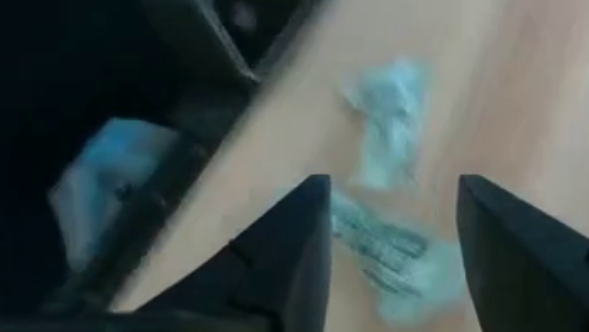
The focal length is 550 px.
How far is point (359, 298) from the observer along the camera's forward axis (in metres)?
0.153

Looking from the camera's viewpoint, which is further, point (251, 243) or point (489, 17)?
point (489, 17)

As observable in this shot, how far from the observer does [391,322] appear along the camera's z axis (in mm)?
148

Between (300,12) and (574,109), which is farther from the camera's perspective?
(300,12)

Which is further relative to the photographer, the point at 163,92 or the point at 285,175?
the point at 163,92

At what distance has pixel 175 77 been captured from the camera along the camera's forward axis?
0.203 metres

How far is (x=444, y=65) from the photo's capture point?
18.4cm

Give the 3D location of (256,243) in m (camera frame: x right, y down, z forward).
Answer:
(-0.005, 0.010, 0.078)

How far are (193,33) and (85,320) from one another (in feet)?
0.462

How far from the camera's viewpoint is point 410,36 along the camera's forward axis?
19.4cm

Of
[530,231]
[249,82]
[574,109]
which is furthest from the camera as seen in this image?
[249,82]

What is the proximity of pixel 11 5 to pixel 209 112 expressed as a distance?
0.390 meters

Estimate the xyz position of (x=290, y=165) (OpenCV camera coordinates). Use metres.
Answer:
(-0.001, -0.001, 0.180)

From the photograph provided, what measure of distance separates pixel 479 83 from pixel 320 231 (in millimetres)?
113

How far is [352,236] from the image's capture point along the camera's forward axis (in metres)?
0.156

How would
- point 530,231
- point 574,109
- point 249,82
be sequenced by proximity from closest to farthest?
point 530,231 → point 574,109 → point 249,82

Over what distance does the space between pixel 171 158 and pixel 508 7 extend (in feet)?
0.428

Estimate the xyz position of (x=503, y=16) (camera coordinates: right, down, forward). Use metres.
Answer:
(0.075, -0.054, 0.188)

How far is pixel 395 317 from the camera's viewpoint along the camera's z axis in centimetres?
14.7

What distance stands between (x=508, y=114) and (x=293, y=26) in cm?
8.1

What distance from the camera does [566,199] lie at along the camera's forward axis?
151 millimetres

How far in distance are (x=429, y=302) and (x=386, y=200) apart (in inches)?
1.37

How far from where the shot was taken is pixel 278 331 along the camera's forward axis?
6.4 centimetres
